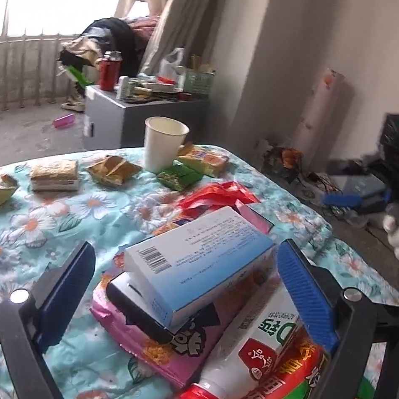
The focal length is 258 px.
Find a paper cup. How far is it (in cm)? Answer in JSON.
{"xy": [163, 142], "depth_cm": 40.6}
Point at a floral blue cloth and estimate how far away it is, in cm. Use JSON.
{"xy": [26, 228], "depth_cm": 26.0}
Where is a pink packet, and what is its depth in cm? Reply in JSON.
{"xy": [169, 350], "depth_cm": 17.4}
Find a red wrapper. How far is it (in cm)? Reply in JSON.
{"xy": [219, 197], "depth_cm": 33.0}
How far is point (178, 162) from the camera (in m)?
0.49
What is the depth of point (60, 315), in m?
0.07
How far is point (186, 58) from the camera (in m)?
1.27
